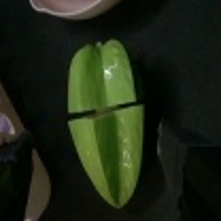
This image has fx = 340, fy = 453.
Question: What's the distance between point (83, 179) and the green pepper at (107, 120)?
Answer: Around 0.066 meters.

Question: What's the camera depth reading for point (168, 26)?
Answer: The camera is 0.228 meters from point (168, 26).

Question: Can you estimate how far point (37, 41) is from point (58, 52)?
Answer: It's about 0.026 meters.

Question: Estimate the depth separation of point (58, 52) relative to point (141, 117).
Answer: Point (58, 52) is farther by 0.072 meters.

